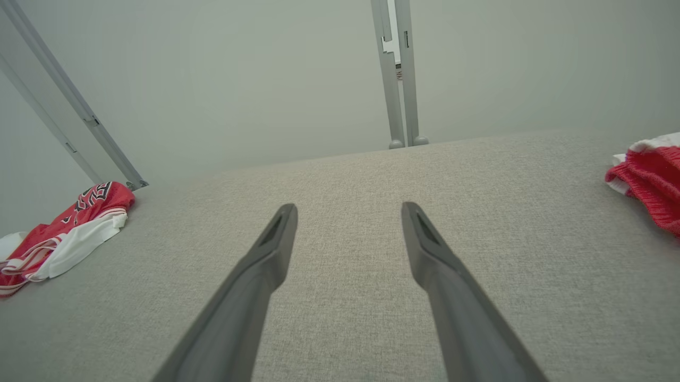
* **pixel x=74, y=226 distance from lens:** 44.3 centimetres
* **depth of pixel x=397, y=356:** 17.5 centimetres
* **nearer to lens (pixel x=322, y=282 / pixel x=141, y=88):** pixel x=322, y=282
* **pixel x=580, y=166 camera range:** 28.5 centimetres
